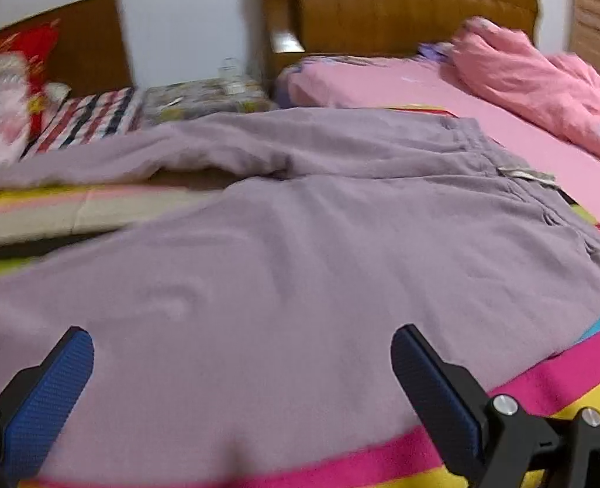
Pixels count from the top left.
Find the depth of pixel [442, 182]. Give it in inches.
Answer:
15.1 inches
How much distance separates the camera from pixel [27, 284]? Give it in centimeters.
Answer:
25.5 centimeters
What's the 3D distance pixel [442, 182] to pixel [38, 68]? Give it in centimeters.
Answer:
141.3 centimeters
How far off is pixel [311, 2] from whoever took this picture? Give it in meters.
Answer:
1.264 meters
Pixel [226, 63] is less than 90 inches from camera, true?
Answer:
yes
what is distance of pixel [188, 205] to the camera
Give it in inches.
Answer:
13.9 inches
